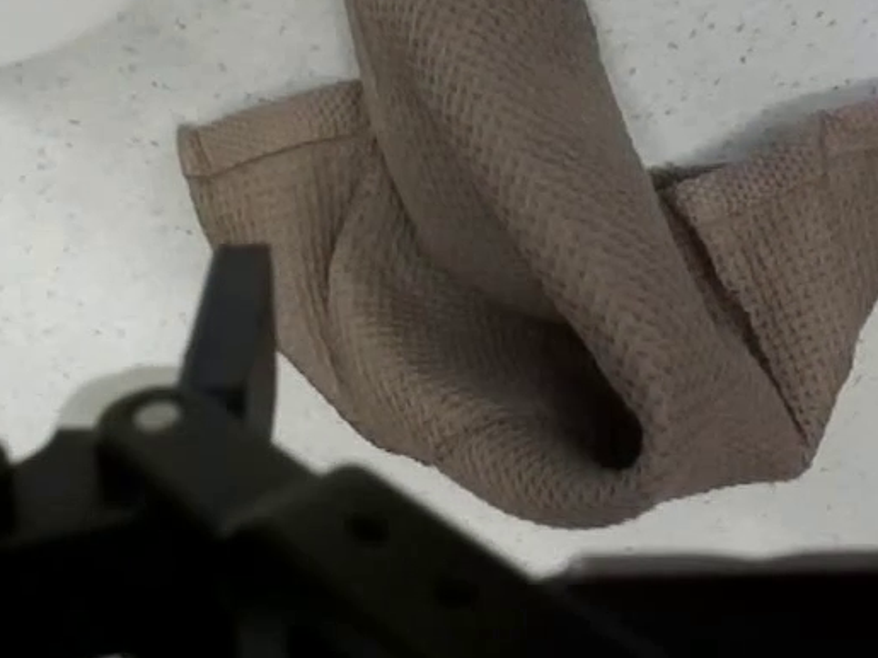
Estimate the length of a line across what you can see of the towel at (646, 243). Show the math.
Physical size ≈ 18.6 cm
Opposite edges: (339, 85), (852, 350)
Size in pixels = √((852 - 339)² + (350 - 85)²) = 577 px
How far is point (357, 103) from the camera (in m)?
0.415
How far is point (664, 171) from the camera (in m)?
0.443
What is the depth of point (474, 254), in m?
0.391
